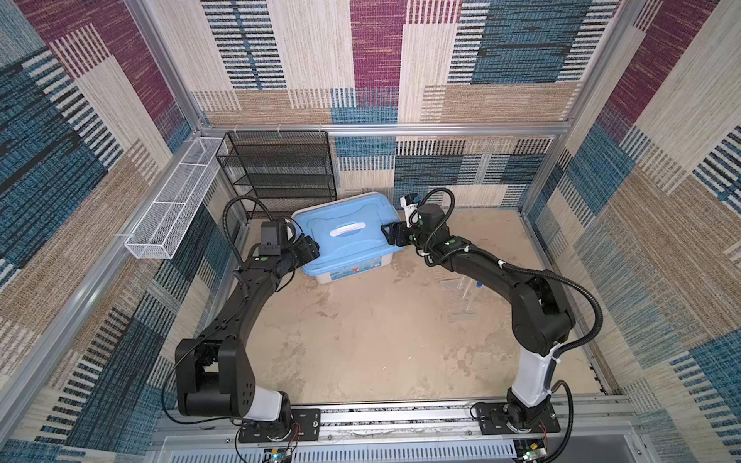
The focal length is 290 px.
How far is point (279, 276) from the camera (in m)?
0.622
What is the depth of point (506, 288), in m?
0.553
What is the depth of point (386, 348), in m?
0.863
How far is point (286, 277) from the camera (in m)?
1.035
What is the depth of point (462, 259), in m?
0.652
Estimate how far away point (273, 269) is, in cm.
60.5
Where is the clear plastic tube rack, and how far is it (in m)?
(459, 299), 0.971 m
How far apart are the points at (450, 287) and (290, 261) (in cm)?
54.1
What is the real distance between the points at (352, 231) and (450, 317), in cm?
40.4
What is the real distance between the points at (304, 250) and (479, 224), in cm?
75.2
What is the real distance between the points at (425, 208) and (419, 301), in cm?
33.7
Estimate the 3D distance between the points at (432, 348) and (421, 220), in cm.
40.2
